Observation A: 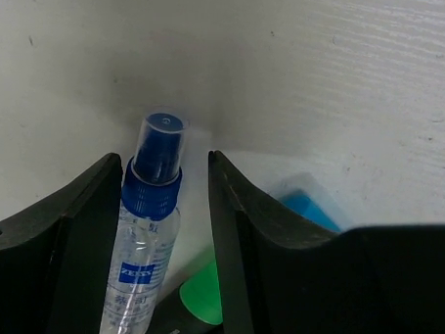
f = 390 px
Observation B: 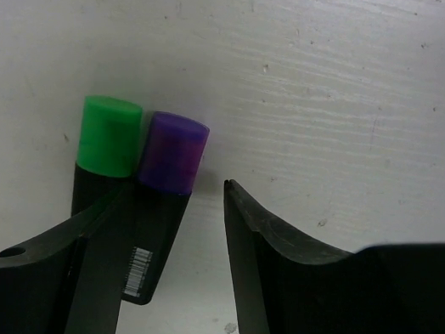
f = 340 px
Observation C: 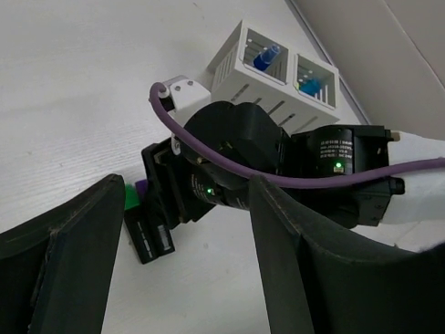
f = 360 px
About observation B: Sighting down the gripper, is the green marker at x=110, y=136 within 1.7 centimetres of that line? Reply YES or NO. NO.
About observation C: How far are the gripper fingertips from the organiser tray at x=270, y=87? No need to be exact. About 39 centimetres.
